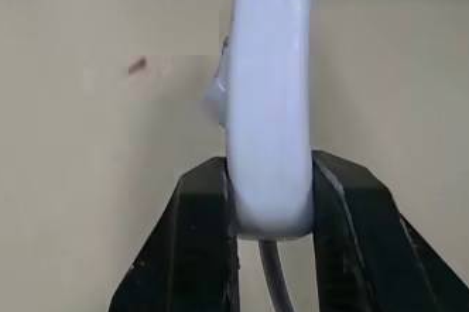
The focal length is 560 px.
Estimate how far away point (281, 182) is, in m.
0.09
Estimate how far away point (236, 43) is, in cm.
9.4
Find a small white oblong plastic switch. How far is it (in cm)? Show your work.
Pixel: (267, 119)
Edge pixels: (227, 82), (307, 82)
Size in the image = 307 − 227 = 80 px
Actual size ≈ 1.3 cm
Distance = focal length × actual size / size in the image = 560 × 1.3 / 80 = 9.1 cm
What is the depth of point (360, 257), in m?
0.07
